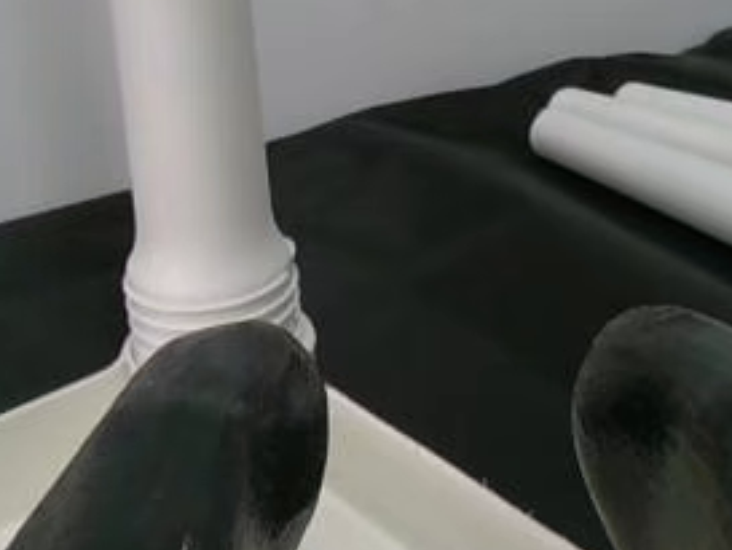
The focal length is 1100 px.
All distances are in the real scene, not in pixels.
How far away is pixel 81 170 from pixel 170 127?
19.3cm

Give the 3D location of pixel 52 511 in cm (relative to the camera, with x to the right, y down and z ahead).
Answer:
(-2.0, 1.5, 6.9)

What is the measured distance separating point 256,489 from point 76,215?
0.41 m

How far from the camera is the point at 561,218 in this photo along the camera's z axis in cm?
45.9

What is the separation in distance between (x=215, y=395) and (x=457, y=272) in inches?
13.54

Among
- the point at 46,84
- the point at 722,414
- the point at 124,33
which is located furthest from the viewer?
the point at 46,84

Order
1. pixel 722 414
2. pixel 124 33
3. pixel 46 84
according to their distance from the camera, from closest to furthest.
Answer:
pixel 722 414
pixel 124 33
pixel 46 84

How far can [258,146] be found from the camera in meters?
0.31

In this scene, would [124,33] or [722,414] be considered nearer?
[722,414]

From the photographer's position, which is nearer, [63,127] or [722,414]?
[722,414]

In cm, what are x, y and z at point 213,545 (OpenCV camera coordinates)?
(-0.9, 1.6, 6.5)

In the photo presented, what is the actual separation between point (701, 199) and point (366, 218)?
0.448 ft

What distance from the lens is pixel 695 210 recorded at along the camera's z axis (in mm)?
444

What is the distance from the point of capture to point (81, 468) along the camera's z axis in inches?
2.84

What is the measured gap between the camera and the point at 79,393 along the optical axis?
0.29 m

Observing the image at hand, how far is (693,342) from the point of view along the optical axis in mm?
86

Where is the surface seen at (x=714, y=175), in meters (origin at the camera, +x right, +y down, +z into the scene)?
(0.141, -0.040, 0.445)

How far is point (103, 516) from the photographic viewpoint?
6.6 centimetres

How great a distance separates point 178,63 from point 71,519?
0.770 feet

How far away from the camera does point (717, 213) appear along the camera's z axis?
435 mm

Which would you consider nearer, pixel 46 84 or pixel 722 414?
pixel 722 414

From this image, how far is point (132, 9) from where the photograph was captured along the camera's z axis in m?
0.28
